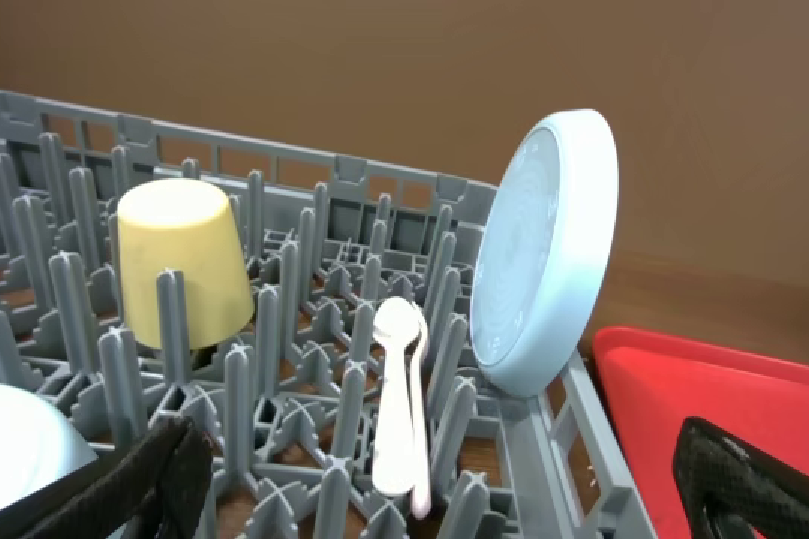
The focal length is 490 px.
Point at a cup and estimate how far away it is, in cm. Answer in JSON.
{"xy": [185, 268], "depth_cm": 26.3}
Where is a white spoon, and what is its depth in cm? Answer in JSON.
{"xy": [399, 393], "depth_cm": 29.2}
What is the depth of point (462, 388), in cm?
23.0
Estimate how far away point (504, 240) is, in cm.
32.0
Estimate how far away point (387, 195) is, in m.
0.421
